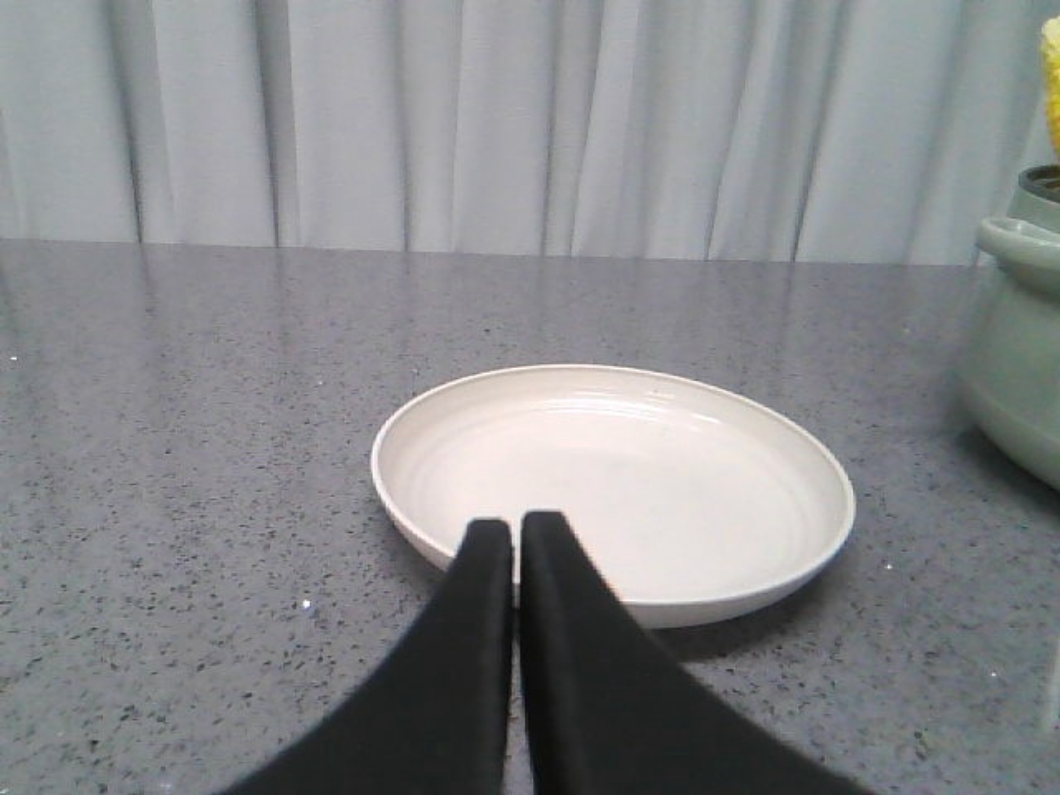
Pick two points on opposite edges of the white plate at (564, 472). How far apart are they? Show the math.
Real size: about 19.2 cm
Endpoints: (388, 422), (837, 551)
Size in the image = sqrt((837 - 388)^2 + (551 - 422)^2) = 467 px
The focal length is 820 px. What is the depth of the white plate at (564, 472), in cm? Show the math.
Distance from the camera = focal length * real size / size in the image = 820 * 19.2 / 467 = 33.7 cm
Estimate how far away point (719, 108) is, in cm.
74.5
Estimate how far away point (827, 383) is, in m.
0.51
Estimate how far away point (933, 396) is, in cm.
49.2
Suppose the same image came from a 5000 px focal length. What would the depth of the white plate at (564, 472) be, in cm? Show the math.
Distance from the camera = focal length * real size / size in the image = 5000 * 19.2 / 467 = 205.6 cm
